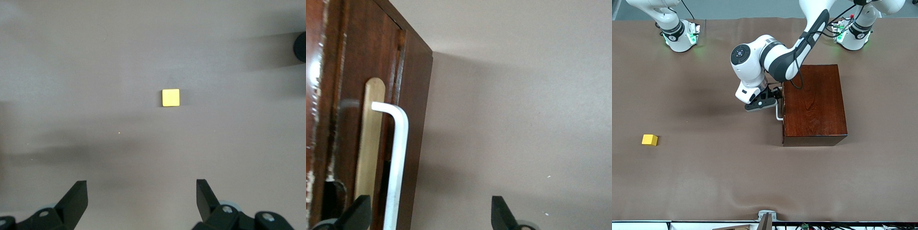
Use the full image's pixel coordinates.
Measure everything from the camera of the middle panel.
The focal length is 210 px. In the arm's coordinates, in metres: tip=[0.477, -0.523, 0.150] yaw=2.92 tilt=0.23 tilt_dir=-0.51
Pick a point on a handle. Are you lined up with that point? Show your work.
Handle: pixel (395, 175)
Going straight down, the gripper lands at: (460, 165)
Gap right in the picture ≈ -0.033 m
Gap up in the picture ≈ 0.022 m (as if seen from straight overhead; perspective puts the point's pixel below the landing spot)
Picture right, in the arm's axes = (cos(yaw), sin(yaw)) = (cos(2.92), sin(2.92)) = (-0.976, 0.220)
Picture up, in the arm's axes = (-sin(yaw), cos(yaw)) = (-0.220, -0.976)
Move = gap right × picture right + gap up × picture up = -0.033 × (-0.976, 0.220) + 0.022 × (-0.220, -0.976) = (0.027, -0.029) m
Goal = tip + move = (0.477, -0.523) + (0.027, -0.029) = (0.504, -0.552) m
Length of the move = √(0.027² + (-0.029)²) = 0.040 m
Lined up (within 0.02 m)? 0.040 ≥ 0.02, so no
